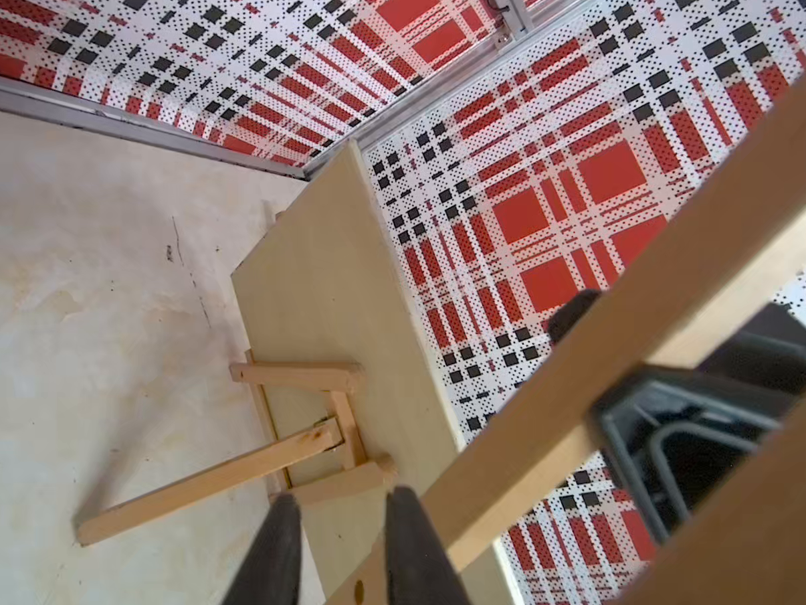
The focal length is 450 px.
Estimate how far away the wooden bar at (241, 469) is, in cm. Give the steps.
True span: about 23.4 cm
Edge pixels: (77, 537), (338, 430)
Span in pixels = sqrt((338 - 77)^2 + (537 - 430)^2) = 282 px
Distance from the camera = focal length * true span / span in pixels = 450 * 23.4 / 282 = 37.3 cm
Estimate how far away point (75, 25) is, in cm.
48.5
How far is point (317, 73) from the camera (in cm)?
69.6
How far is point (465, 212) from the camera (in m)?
0.796
